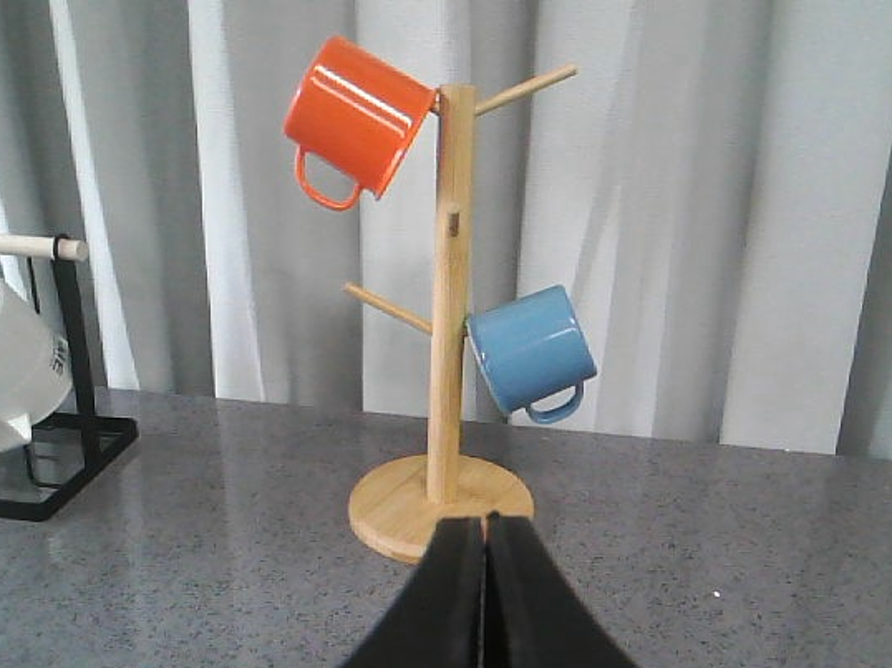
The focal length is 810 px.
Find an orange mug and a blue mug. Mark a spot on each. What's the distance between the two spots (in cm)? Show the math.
Orange mug: at (350, 113), depth ≈ 45.3 cm
Blue mug: at (531, 352), depth ≈ 50.4 cm
Gap across the image ≈ 16.6 cm
Depth gap = 50.4 - 45.3 = 5.1 cm
Total distance = √(gap across the image² + depth gap²) = √(16.6² + 5.1²) = 17.4 cm
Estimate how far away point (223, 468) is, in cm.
62.3
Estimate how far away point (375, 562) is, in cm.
52.5
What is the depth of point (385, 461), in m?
0.644
